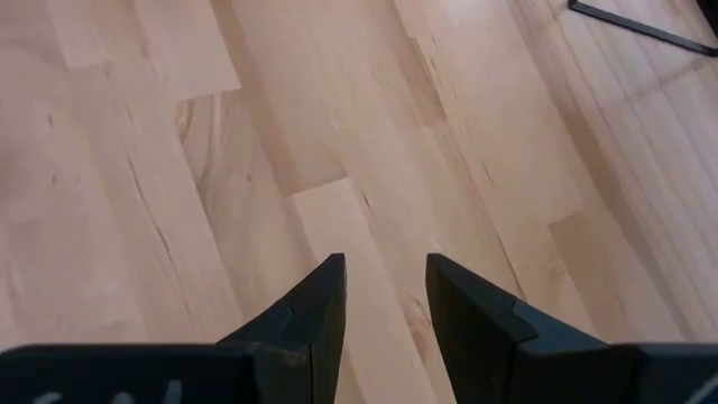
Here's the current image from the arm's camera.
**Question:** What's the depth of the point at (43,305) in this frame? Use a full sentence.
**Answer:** Seen from the camera, the point at (43,305) lies at a depth of 18.1 centimeters.

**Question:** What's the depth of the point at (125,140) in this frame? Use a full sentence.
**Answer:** Seen from the camera, the point at (125,140) lies at a depth of 21.0 centimeters.

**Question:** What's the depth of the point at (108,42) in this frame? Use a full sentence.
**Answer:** Seen from the camera, the point at (108,42) lies at a depth of 22.1 centimeters.

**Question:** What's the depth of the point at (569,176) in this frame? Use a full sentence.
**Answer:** Seen from the camera, the point at (569,176) lies at a depth of 30.1 centimeters.

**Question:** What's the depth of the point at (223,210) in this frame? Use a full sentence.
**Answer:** Seen from the camera, the point at (223,210) lies at a depth of 21.6 centimeters.

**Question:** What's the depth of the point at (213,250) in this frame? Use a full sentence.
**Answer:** Seen from the camera, the point at (213,250) lies at a depth of 20.9 centimeters.

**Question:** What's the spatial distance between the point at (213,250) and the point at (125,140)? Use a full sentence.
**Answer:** The Euclidean distance from the point at (213,250) to the point at (125,140) measures 8.3 centimeters.

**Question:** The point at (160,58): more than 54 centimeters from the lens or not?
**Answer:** no

